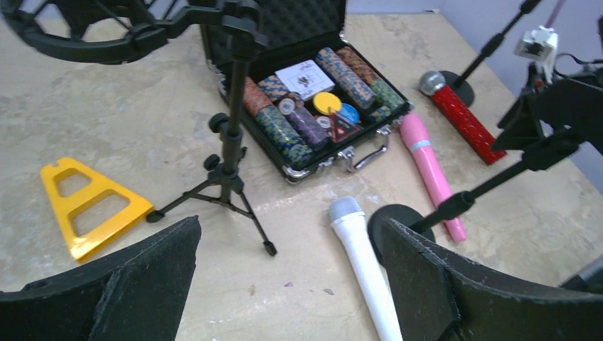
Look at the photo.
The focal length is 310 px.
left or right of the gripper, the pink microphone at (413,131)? right
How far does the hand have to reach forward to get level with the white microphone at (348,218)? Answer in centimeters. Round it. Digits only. 14
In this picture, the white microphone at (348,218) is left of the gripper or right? right
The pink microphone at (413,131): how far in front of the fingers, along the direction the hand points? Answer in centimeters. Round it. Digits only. 33
